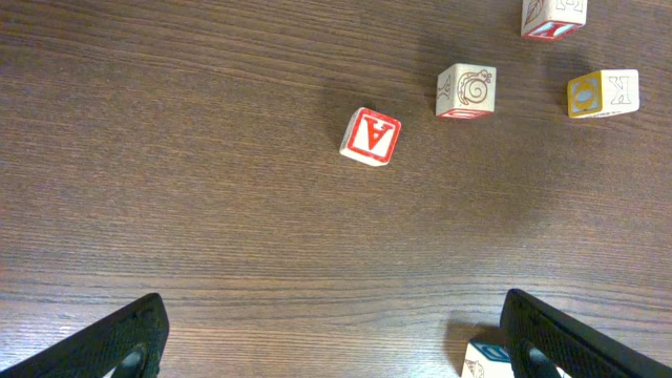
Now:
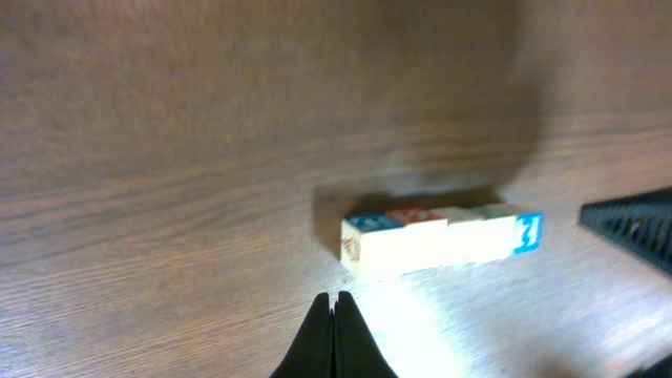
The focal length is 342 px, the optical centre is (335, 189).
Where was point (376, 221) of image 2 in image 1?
[497, 351]
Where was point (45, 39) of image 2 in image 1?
[315, 189]
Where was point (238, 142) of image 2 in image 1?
[405, 267]
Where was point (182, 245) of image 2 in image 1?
[351, 332]
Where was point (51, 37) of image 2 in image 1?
[318, 188]
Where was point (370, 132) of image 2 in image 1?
[501, 277]
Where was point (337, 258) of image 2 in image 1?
[458, 374]
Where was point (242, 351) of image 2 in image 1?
out of view
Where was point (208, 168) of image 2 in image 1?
[382, 282]
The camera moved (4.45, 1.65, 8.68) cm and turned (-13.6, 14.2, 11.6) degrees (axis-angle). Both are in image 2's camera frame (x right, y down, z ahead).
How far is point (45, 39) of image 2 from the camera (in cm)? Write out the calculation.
In image 1: (315, 189)
Lens distortion: small
Corrected for the turn = (315, 189) rotated by (13.6, -14.2, -11.6) degrees = (217, 118)
Parallax in x = 217 - 45 = 172 px
Pixels from centre = 217 - 335 = -118 px
Depth = (focal length × move right - pixels from centre × move ahead) / parallax = (342 × 4.45 - (-118) × 8.68) / 172 = (1521.9 - (-1024.24)) / 172 = 2546.14 / 172 = 14.8 cm
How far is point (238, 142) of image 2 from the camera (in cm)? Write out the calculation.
In image 1: (405, 267)
Lens distortion: small
Corrected for the turn = (405, 267) rotated by (13.6, -14.2, -11.6) degrees = (324, 177)
Parallax in x = 324 - 238 = 86 px
Pixels from centre = 324 - 335 = -11 px
Depth = (focal length × move right - pixels from centre × move ahead) / parallax = (342 × 4.45 - (-11) × 8.68) / 86 = (1521.9 - (-95.48)) / 86 = 1617.38 / 86 = 18.8 cm
